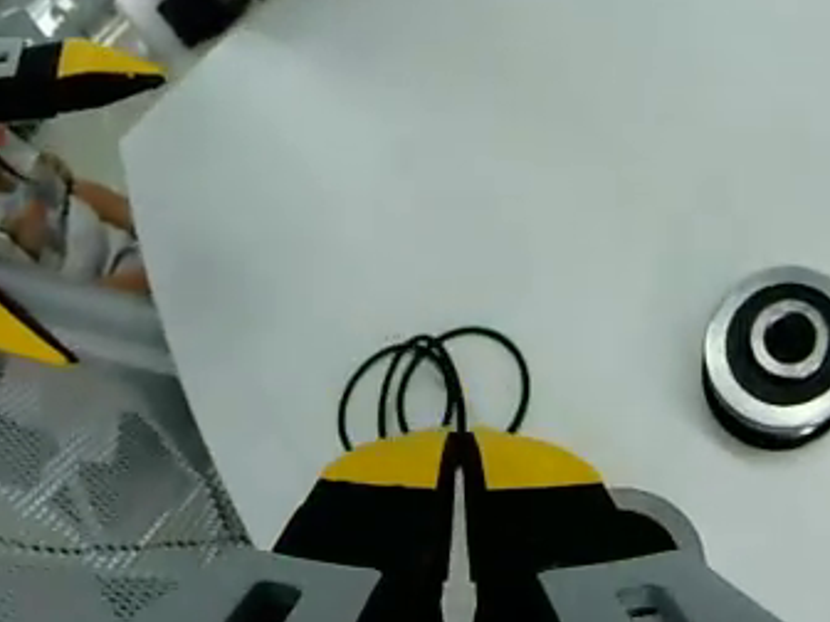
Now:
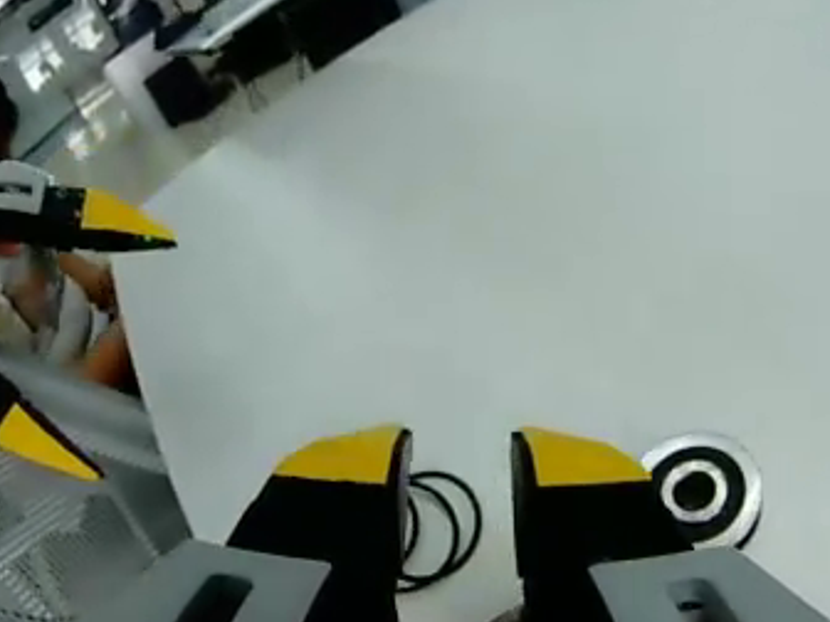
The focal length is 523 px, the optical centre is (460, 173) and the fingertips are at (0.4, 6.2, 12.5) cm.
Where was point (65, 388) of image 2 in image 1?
[61, 292]
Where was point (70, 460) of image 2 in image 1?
[44, 349]
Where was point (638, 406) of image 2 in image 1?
[708, 251]
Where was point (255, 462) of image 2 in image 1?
[278, 360]
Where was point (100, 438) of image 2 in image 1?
[98, 339]
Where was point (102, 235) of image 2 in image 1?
[81, 82]
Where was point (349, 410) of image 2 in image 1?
[379, 292]
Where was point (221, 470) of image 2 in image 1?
[239, 365]
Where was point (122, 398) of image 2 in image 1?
[130, 300]
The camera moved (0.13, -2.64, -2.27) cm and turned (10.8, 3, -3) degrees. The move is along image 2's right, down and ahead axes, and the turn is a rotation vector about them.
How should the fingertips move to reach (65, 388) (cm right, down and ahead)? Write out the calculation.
Match in image 1: (61, 292)
Lens distortion: too large to triangulate
Depth: about 21.7 cm
Right of the camera: about -22.6 cm
Down from the camera: about 12.3 cm
From the fingertips = (right, down, depth) - fingertips = (-22.6, 12.3, 21.7) - (0.4, 6.2, 12.5) = (-23.0, 6.1, 9.2) cm
Between the fingers? no
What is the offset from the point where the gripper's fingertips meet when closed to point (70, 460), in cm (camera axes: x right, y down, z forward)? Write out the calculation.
Match in image 1: (44, 349)
Lens distortion: too large to triangulate
Depth: about 14.2 cm
Right of the camera: about -15.6 cm
Down from the camera: about 11.5 cm
From the fingertips = (right, down, depth) - fingertips = (-15.6, 11.5, 14.2) - (0.4, 6.2, 12.5) = (-16.0, 5.3, 1.7) cm
Between the fingers? no
